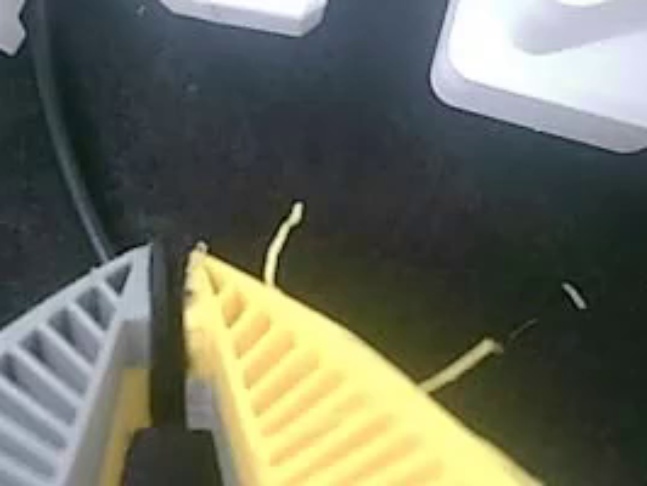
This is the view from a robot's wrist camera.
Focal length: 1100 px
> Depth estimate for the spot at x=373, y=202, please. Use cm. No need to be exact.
about 14 cm
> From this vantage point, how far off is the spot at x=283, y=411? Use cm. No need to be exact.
about 10 cm
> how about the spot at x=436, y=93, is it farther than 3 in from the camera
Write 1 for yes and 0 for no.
1
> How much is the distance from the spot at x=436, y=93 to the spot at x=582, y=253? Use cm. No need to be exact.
about 3 cm
